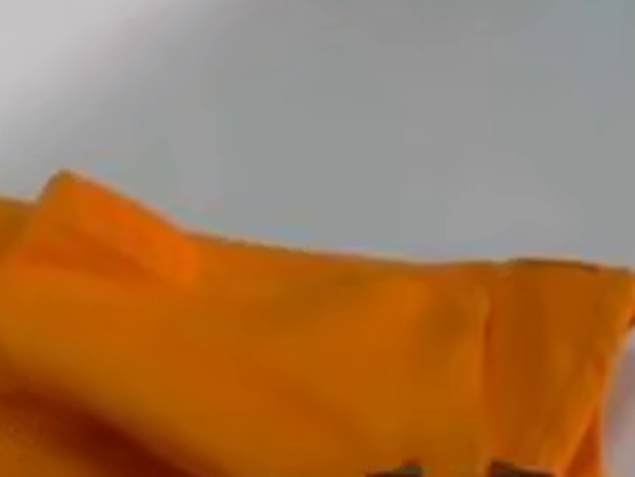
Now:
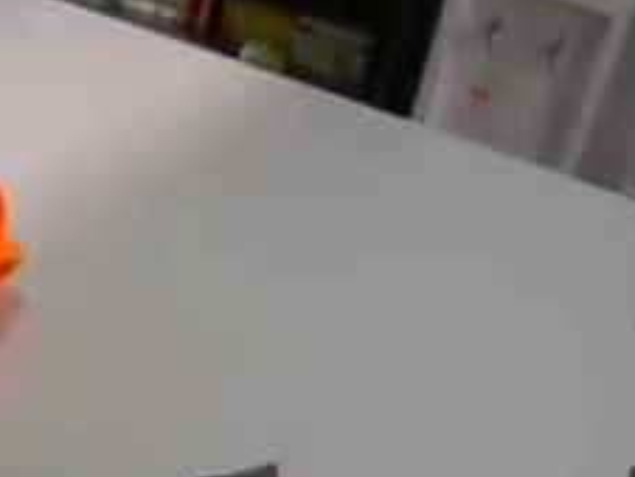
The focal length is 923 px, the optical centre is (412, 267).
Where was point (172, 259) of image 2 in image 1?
[228, 116]
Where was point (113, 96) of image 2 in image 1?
out of view
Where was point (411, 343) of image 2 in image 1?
[470, 184]
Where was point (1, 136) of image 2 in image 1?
[54, 3]
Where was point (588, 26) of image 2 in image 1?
out of view
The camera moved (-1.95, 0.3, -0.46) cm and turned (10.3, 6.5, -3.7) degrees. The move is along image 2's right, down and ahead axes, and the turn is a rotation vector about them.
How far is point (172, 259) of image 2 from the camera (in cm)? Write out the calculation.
In image 1: (228, 116)
Lens distortion: small
Corrected for the turn = (228, 116) rotated by (-10.3, -6.5, 3.7) degrees = (124, 266)
Parallax in x = 124 − 172 = -48 px
Pixels from centre = 124 − 412 = -288 px
Depth = (focal length × move right − pixels from centre × move ahead) / parallax = (923 × (-1.95) − (-288) × (-0.46)) / (-48) = (-1799.85 − 132.48) / (-48) = -1932.33 / (-48) = 40.3 cm
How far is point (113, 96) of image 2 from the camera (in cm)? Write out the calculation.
In image 1: out of view, so can't triangulate
Estimated depth ≈ 55.1 cm
